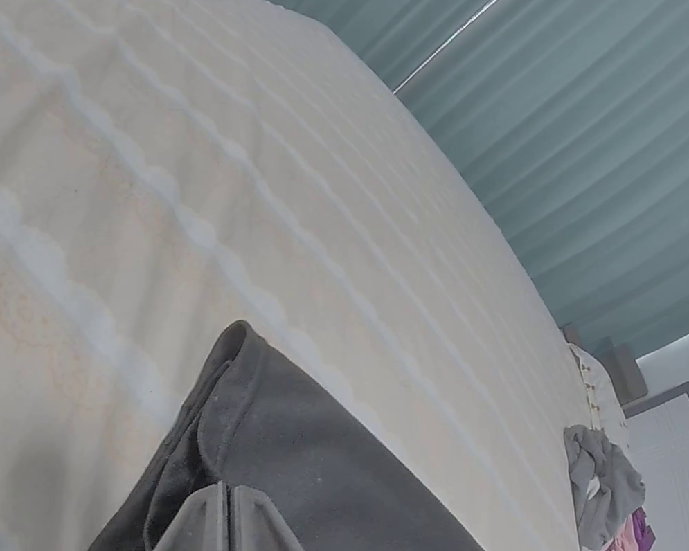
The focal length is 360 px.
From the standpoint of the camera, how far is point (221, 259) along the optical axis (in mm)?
173

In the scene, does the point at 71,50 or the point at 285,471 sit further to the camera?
the point at 71,50

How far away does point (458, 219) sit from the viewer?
71.3cm

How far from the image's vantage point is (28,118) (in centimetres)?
11.8

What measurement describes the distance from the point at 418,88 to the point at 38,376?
1672mm

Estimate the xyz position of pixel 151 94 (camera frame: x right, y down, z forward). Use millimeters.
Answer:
(-118, -124, 201)

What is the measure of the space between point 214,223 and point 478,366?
1.049 feet

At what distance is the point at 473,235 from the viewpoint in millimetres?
755

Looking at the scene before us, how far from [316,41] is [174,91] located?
684mm

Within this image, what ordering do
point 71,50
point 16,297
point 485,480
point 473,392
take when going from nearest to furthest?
point 16,297
point 71,50
point 485,480
point 473,392

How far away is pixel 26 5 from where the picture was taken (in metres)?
0.16

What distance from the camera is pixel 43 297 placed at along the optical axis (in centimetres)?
9.4

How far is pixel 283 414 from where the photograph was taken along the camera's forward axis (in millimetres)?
143

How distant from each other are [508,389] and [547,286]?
4.882 feet

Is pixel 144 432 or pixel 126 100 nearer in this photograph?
pixel 144 432

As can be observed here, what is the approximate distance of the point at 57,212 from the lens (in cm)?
11.2

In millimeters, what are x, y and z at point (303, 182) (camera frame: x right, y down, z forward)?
(-31, -75, 288)

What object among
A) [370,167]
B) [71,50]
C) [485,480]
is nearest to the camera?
[71,50]

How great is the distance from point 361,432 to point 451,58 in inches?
63.58

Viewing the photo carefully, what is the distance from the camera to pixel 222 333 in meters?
0.15

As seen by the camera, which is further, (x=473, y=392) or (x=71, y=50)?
(x=473, y=392)

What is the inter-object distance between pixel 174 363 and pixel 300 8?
180.1 centimetres

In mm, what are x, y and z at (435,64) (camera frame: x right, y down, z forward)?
(411, -860, 1422)
